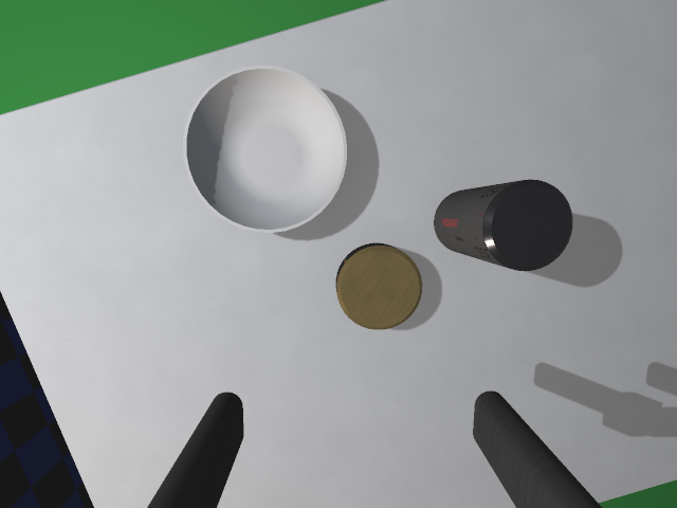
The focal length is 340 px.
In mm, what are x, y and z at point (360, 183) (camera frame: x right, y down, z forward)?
(22, -73, 356)

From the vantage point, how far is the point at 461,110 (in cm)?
35.1

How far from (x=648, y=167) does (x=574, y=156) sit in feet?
0.271

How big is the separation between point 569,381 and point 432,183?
0.276 meters

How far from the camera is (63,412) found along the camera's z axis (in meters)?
0.374

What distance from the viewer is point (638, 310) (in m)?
0.384

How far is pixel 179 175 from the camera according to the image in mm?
348

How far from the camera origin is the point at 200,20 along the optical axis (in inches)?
41.34

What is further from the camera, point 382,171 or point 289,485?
point 289,485

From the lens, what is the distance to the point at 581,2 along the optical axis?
343 mm

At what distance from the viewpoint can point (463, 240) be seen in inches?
11.38

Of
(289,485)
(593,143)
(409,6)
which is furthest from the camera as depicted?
(289,485)

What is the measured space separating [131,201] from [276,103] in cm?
17.8

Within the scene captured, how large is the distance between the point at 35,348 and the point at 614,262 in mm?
630

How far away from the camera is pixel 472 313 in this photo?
37.8 centimetres

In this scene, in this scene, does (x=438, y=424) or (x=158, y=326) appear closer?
(x=158, y=326)

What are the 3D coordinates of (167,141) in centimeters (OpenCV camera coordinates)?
(-17.1, -11.3, 34.4)
